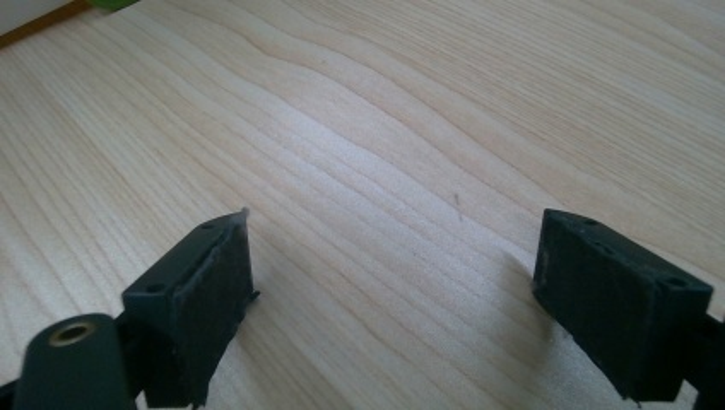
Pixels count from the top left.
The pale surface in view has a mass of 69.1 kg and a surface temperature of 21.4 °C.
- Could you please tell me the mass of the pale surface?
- The pale surface has a mass of 69.1 kg.
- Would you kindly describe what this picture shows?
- The picture shows two black gripper fingers over a mostly empty, pale wood-grain surface, with a bit of something green at the top left edge.
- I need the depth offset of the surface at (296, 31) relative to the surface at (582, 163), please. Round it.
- by 3cm
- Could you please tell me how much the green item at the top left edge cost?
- I'm sorry, but the price of the green item can't be told from the photo.
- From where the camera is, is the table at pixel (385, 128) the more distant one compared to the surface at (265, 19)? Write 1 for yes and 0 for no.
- 0
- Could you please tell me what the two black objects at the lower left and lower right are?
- They appear to be the two fingers of a gripper.
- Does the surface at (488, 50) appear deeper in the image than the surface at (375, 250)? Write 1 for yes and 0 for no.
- 1
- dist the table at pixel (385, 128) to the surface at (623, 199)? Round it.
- Close to 8cm.
